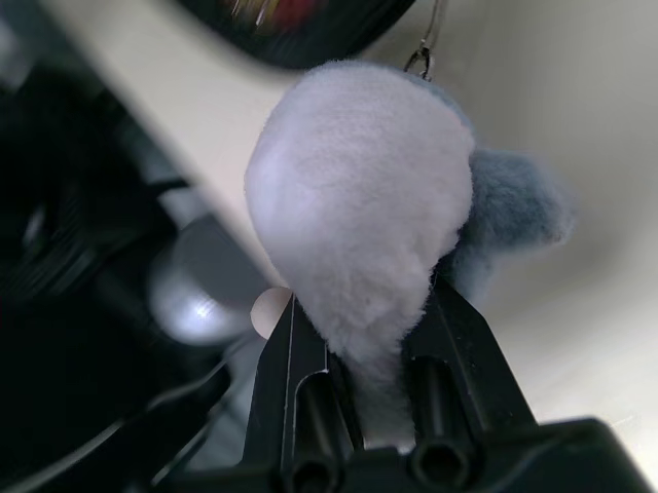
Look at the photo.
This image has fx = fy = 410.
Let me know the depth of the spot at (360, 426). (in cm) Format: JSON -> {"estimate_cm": 7.0}
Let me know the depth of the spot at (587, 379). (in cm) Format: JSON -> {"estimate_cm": 12.8}
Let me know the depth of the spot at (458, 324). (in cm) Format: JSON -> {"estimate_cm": 6.7}
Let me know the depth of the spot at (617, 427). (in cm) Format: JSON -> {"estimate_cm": 12.9}
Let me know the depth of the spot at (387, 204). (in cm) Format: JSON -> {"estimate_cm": 6.1}
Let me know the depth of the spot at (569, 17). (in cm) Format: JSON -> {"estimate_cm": 12.4}
